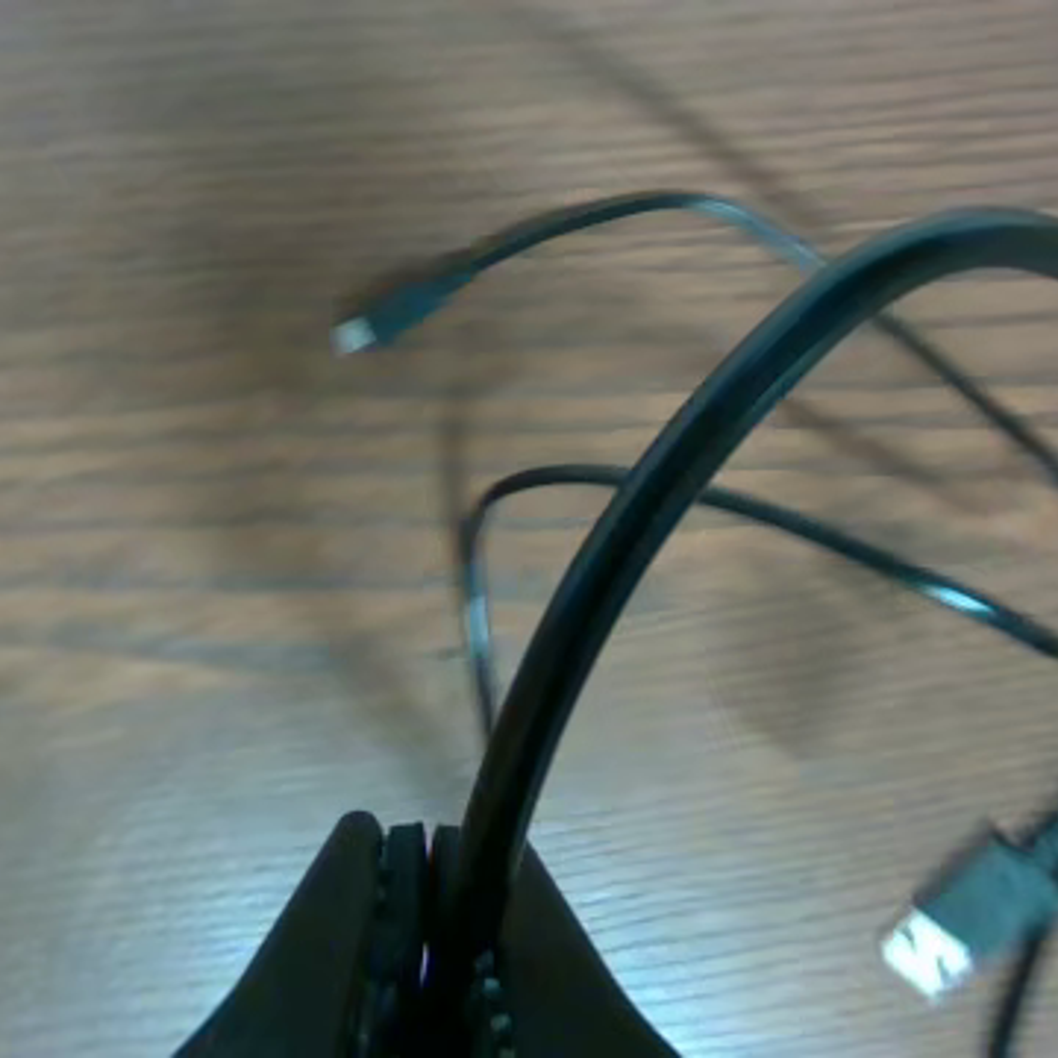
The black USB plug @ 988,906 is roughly twenty-five millimetres across.
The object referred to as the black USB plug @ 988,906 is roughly forty-five millimetres long.
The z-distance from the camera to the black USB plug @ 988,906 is two hundred forty millimetres.
